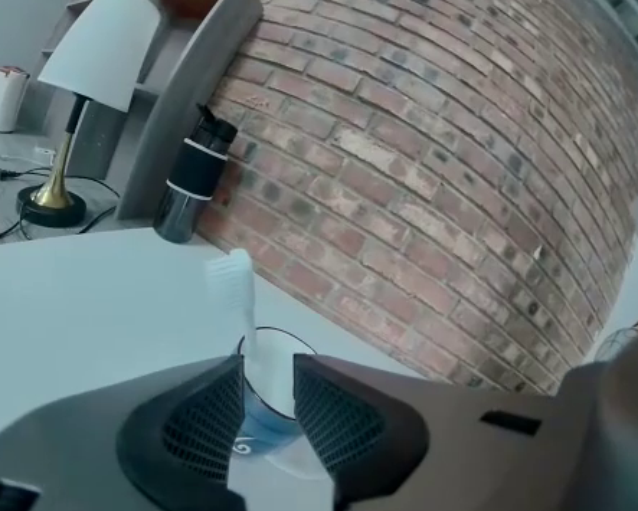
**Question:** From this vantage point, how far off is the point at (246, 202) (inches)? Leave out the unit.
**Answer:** 17.4

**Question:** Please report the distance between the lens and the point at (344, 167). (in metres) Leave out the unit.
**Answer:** 0.423

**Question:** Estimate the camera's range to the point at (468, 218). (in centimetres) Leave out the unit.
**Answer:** 42.9

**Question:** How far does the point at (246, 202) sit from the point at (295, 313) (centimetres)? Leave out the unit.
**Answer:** 25.6

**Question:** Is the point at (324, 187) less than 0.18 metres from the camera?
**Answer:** no

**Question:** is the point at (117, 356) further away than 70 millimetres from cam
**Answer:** yes

